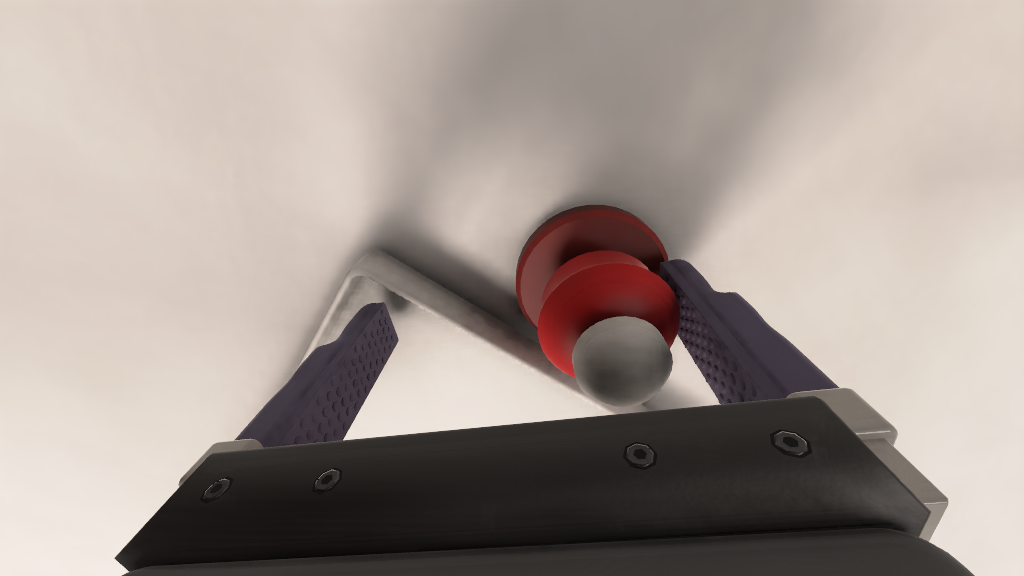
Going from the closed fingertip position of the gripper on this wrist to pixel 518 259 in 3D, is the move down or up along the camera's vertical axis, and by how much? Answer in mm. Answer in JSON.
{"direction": "up", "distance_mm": 19}

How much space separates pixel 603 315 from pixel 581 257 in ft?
0.09

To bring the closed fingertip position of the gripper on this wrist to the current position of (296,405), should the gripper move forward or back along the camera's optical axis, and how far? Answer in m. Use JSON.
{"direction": "back", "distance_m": 0.050}

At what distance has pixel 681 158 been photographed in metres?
0.14

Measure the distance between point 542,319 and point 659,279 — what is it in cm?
3.9

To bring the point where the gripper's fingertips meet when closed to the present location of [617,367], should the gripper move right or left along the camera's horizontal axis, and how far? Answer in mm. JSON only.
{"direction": "right", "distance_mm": 25}

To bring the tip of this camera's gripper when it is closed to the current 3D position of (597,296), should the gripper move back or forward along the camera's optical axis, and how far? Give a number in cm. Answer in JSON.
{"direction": "back", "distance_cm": 4.0}

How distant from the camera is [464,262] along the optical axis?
161 mm

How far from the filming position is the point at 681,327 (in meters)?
0.13

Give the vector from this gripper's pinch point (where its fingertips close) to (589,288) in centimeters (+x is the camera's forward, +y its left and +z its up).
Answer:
(-3.9, -2.0, 0.6)

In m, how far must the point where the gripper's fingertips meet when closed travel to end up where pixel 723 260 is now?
0.09

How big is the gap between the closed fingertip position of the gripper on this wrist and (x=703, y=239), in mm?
81

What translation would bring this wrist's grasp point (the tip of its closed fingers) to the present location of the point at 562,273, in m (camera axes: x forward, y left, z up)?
(-0.024, -0.014, 0.012)

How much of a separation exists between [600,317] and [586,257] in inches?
0.98

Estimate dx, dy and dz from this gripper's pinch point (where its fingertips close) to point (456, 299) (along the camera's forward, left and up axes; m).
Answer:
(0.010, 0.028, 0.001)

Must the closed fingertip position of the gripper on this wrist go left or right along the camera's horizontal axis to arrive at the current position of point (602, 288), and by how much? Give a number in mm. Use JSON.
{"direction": "right", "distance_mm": 24}

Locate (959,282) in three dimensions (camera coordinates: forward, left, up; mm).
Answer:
(160, -193, 2)

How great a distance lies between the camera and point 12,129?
140mm

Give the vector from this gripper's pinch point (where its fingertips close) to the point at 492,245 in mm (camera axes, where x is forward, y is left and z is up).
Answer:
(4, 11, 25)

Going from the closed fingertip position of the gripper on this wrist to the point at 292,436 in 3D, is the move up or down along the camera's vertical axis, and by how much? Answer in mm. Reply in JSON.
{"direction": "down", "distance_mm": 32}
